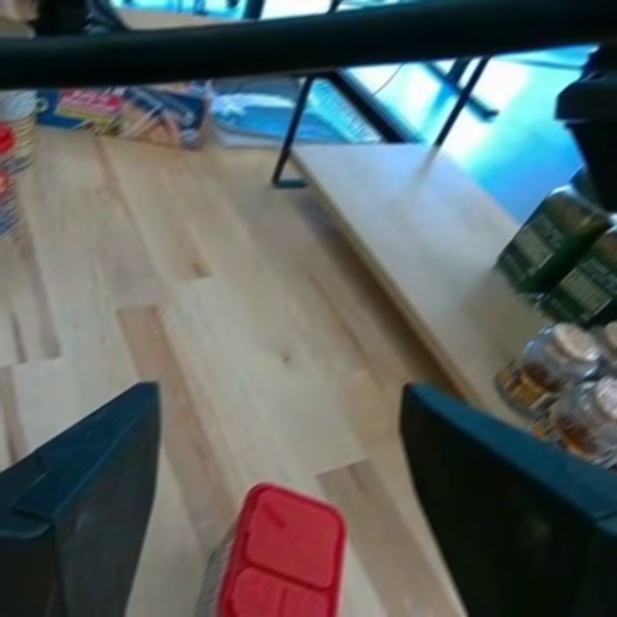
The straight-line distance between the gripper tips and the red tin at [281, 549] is 15 centimeters.
